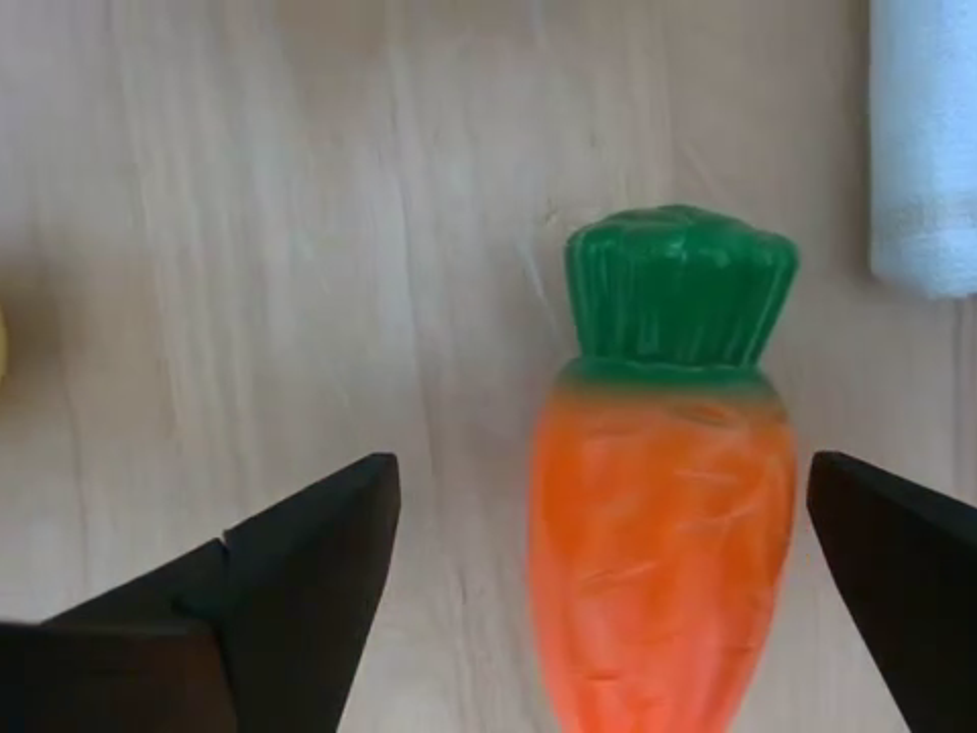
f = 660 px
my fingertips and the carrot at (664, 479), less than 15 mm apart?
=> Nope
